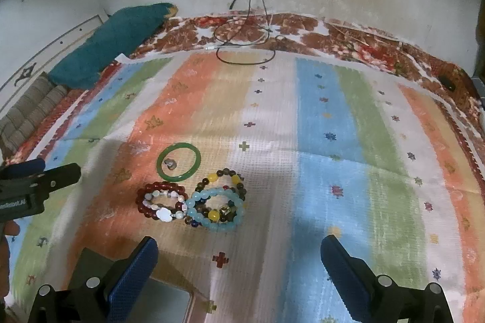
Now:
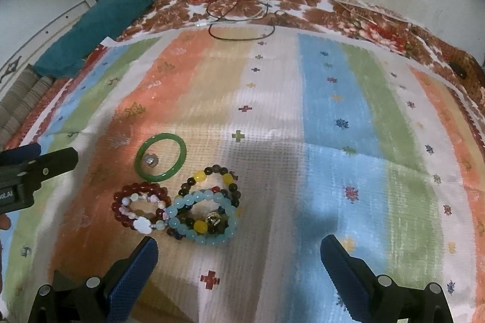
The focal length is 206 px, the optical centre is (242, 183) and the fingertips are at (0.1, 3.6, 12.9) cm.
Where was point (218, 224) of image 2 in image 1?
[228, 214]
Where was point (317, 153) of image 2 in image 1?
[308, 159]
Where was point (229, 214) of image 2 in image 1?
[237, 206]
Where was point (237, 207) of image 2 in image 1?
[244, 201]
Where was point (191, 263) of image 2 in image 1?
[205, 245]
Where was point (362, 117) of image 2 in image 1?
[348, 131]
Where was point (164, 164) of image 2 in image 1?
[182, 167]
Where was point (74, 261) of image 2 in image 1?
[95, 247]
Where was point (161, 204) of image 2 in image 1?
[181, 198]
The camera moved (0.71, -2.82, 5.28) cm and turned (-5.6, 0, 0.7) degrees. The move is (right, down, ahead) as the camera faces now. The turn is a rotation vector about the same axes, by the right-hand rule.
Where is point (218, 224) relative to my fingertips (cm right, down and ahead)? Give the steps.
Same point in image 1: (228, 214)
Lens distortion: small
Without the rotation = (228, 214) rotated by (5.6, 0, -0.7) degrees = (228, 194)
Shift in y = 194 − 224 = -30 px
Pixels from centre = 194 − 183 = 11 px
Depth = (focal length × move down − pixels from centre × move ahead) ÷ shift = (206 × (-2.82) − 11 × 5.28) ÷ (-30) = (-580.92 − 58.08) ÷ (-30) = -639 ÷ (-30) = 21.3 cm
Right of the camera = (x − centre x) × depth ÷ focal length = (218 − 242) × 21.3 ÷ 206 = -2.5 cm
Down from the camera = (y − centre y) × depth ÷ focal length = (224 − 183) × 21.3 ÷ 206 = 4.2 cm
From the fingertips = (right, down, depth) − fingertips = (-2.5, 4.2, 21.3) − (0.1, 3.6, 12.9) = (-2.6, 0.6, 8.4) cm
If I closed now, would that point be between the fingertips? no
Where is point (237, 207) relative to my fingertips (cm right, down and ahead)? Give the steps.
Same point in image 1: (244, 201)
Lens distortion: small
Without the rotation = (244, 201) rotated by (5.6, 0, -0.7) degrees = (244, 181)
Shift in y = 181 − 207 = -26 px
Pixels from centre = 181 − 183 = -2 px
Depth = (focal length × move down − pixels from centre × move ahead) ÷ shift = (206 × (-2.82) − (-2) × 5.28) ÷ (-26) = (-580.92 − (-10.56)) ÷ (-26) = -570.36 ÷ (-26) = 21.9 cm
Right of the camera = (x − centre x) × depth ÷ focal length = (237 − 242) × 21.9 ÷ 206 = -0.5 cm
Down from the camera = (y − centre y) × depth ÷ focal length = (207 − 183) × 21.9 ÷ 206 = 2.6 cm
From the fingertips = (right, down, depth) − fingertips = (-0.5, 2.6, 21.9) − (0.1, 3.6, 12.9) = (-0.6, -1.0, 9.0) cm
If I closed now, would that point be between the fingertips? no
